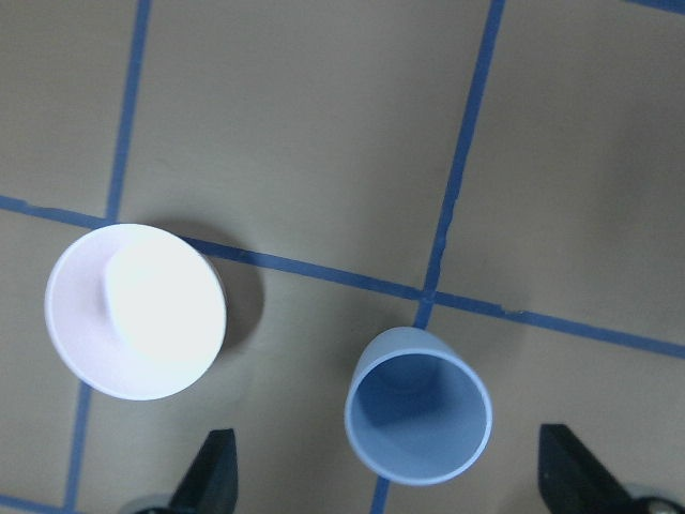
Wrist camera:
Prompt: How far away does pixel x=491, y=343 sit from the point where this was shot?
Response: 39.8 cm or so.

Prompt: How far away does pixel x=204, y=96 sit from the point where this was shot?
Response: 38.6 cm or so.

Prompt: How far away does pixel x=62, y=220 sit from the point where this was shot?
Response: 40.4 cm or so.

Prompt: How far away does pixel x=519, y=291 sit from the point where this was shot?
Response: 39.2 cm or so.

